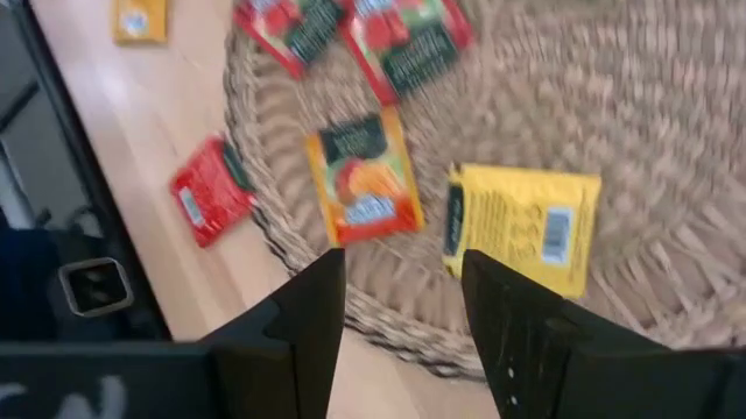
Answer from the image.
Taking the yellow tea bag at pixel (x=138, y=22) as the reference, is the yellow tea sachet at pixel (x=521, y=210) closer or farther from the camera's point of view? closer
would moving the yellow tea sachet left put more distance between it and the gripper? no
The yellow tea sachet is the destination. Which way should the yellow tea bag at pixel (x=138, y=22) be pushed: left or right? right
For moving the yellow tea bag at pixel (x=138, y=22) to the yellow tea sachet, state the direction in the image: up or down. down
